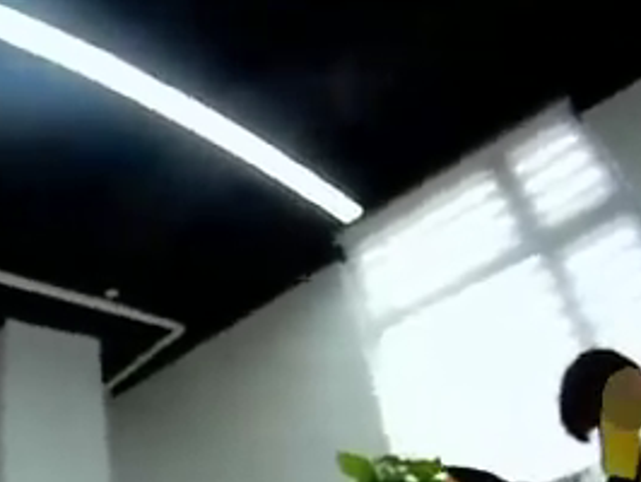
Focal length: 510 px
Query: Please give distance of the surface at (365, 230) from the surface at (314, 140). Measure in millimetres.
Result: 741 millimetres
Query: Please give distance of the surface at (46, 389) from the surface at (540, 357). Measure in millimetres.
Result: 2834 millimetres
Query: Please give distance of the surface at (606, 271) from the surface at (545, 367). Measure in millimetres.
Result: 572 millimetres
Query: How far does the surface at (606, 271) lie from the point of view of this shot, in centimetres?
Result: 227.5 centimetres
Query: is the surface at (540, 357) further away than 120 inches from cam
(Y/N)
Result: N
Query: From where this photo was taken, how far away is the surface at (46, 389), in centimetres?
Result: 272.5 centimetres
